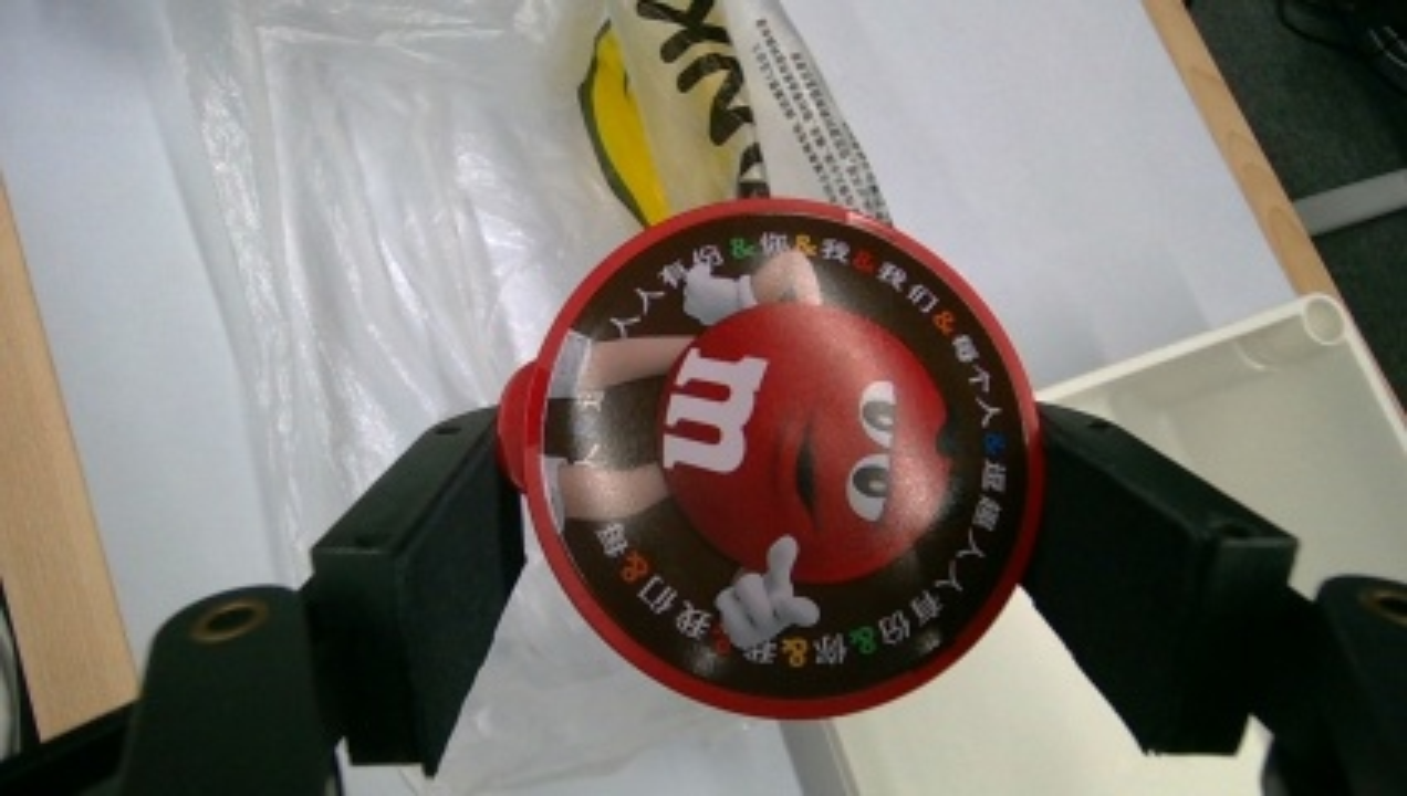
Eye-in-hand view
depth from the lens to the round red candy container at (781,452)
8.3 cm
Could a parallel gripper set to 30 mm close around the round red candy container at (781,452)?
no
